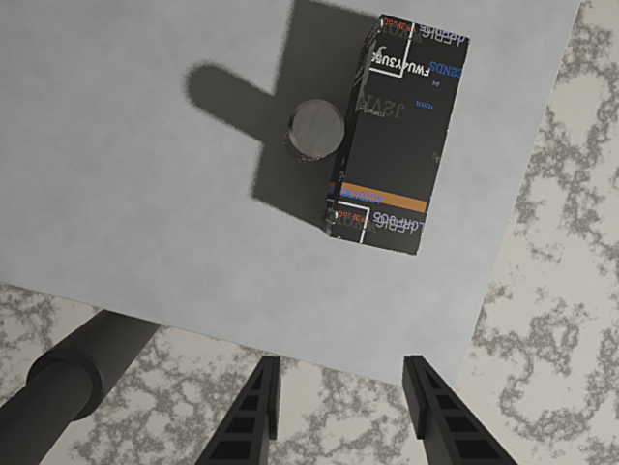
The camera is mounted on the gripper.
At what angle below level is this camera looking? 83°
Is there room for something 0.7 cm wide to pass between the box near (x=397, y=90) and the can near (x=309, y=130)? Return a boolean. True
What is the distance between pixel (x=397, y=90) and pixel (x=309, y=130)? 10.5 cm
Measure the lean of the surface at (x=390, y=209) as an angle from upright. 90°
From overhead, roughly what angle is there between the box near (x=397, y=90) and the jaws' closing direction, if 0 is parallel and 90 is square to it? 77°
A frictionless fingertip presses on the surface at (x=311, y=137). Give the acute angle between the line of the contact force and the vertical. 0°
